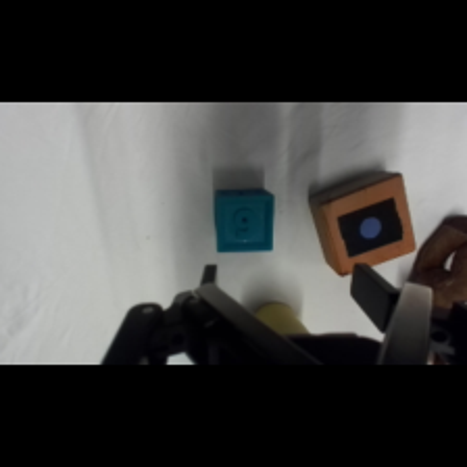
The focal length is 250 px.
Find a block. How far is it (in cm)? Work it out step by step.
Location: (244, 217)
Opposite edges: (215, 220), (272, 220)
Apparent size = 272 - 215 = 57 px
Real size: about 5.5 cm
Depth = focal length * real size / apparent size = 250 * 5.5 / 57 = 24.1 cm
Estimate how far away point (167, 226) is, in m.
0.290
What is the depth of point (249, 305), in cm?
32.3
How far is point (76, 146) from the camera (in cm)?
26.4
